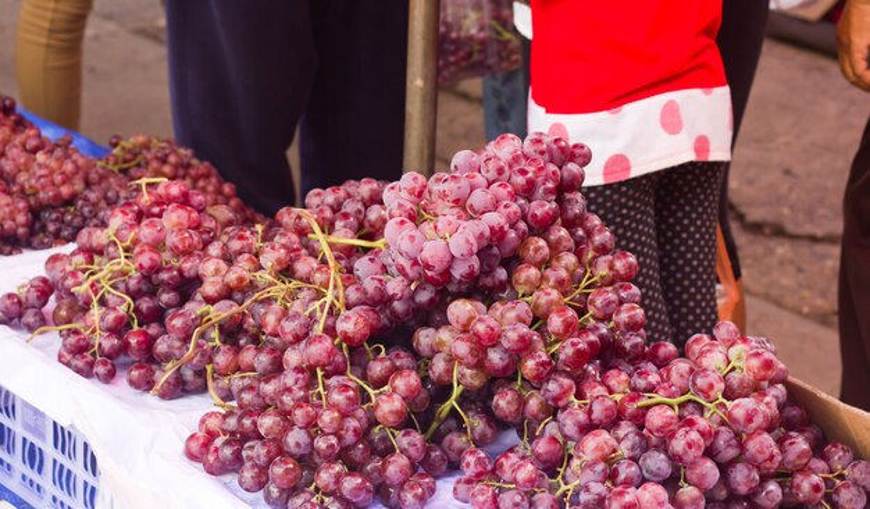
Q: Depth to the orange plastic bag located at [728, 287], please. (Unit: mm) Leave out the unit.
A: 3342
